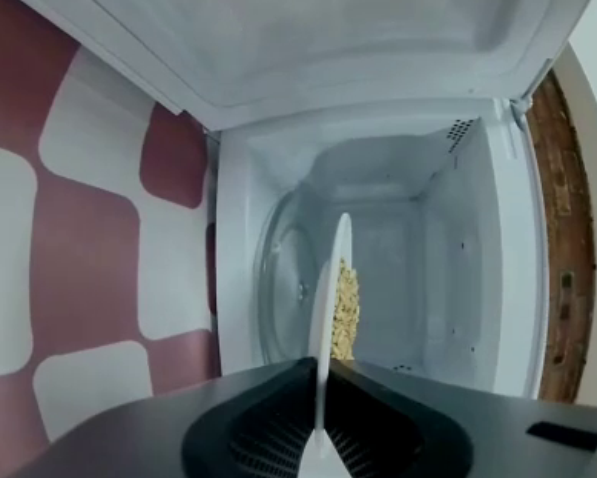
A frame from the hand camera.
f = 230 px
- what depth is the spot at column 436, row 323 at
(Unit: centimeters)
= 29.7
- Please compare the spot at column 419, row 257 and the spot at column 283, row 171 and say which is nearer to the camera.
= spot at column 283, row 171
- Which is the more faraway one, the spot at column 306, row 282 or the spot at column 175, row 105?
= spot at column 306, row 282
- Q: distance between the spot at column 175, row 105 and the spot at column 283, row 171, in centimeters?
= 11.7
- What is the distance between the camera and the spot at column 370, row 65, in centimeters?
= 10.5
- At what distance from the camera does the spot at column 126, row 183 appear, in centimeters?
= 12.4
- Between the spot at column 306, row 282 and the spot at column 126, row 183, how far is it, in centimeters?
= 22.1
